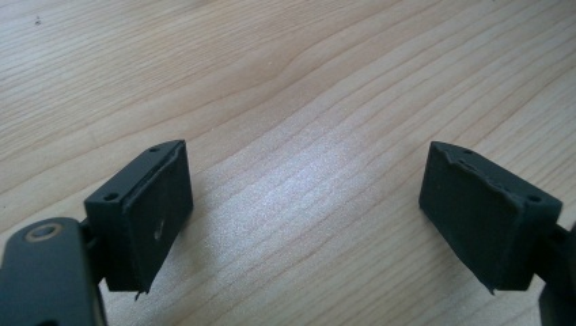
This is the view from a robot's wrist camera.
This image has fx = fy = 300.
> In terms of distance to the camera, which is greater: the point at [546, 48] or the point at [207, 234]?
point at [546, 48]
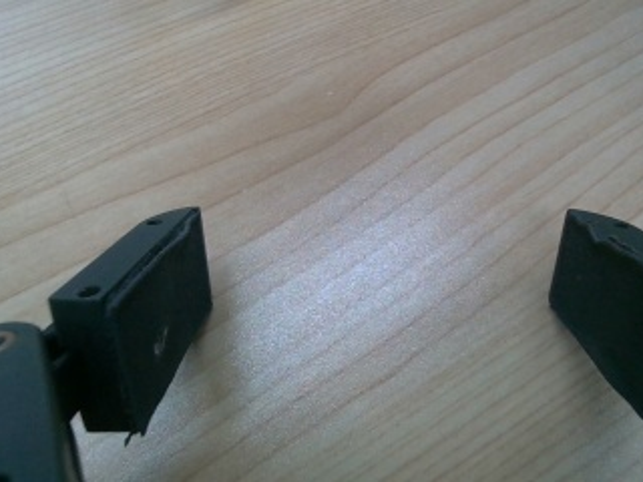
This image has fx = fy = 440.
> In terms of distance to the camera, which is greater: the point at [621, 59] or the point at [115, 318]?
point at [621, 59]
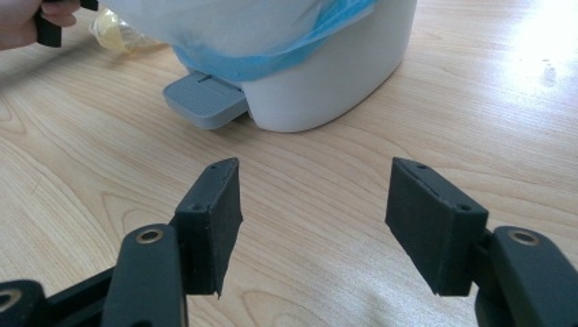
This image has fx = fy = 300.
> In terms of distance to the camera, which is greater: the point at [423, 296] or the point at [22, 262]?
point at [22, 262]
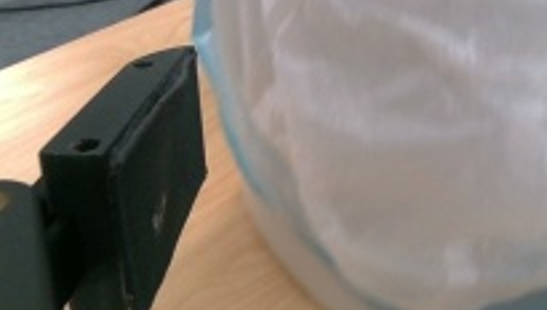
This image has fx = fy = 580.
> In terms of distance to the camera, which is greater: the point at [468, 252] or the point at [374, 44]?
point at [468, 252]
